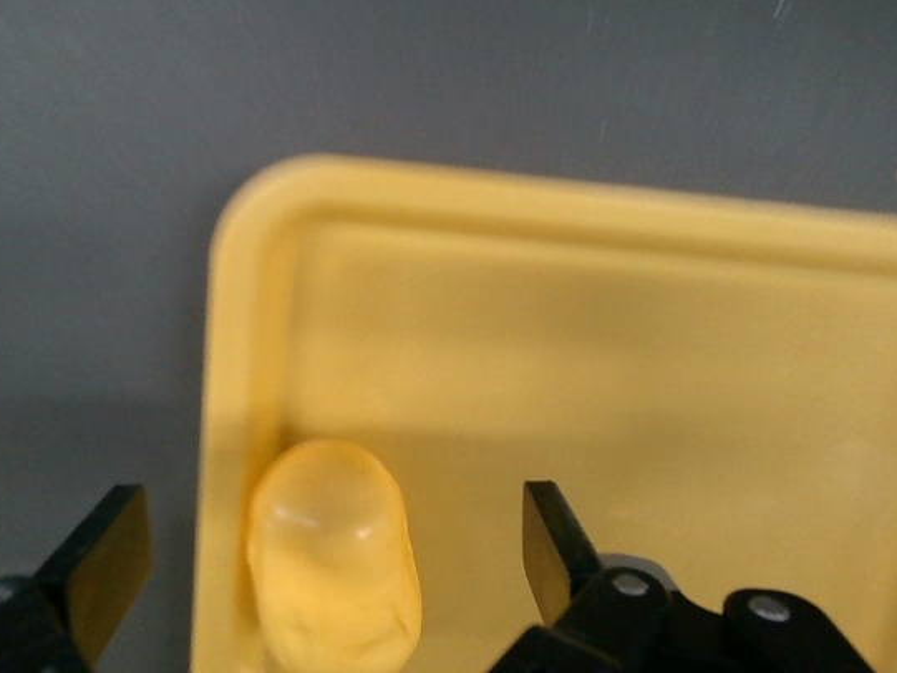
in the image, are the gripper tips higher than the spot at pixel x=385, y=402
no
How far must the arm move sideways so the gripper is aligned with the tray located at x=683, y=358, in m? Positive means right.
+0.132
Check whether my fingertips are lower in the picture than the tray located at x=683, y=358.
yes
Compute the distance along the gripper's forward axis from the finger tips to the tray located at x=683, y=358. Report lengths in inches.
3.7
